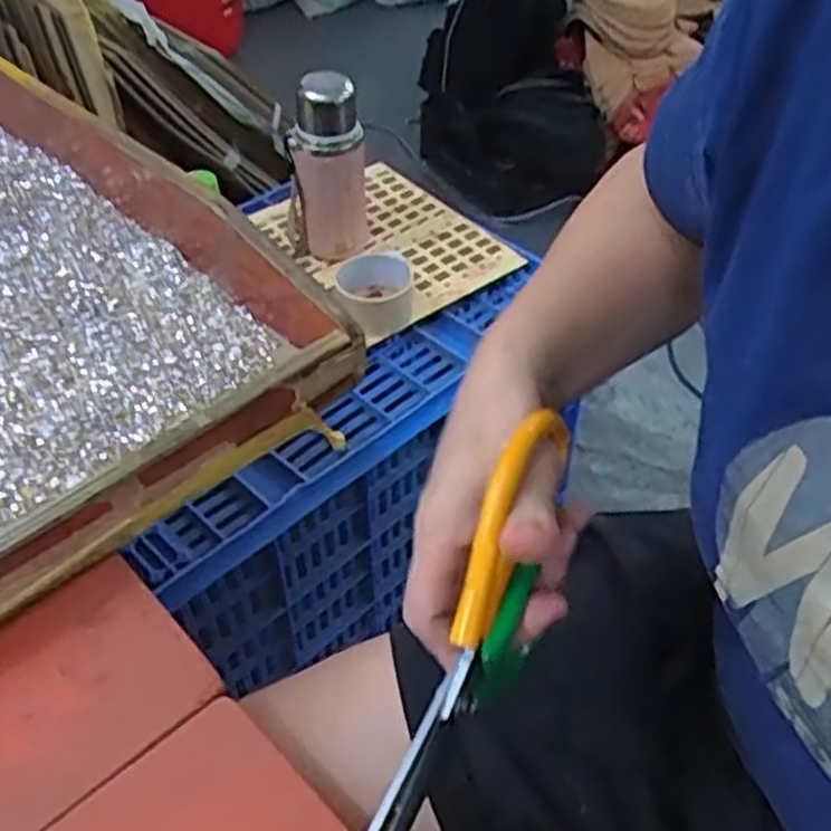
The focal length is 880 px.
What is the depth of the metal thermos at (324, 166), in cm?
101.5
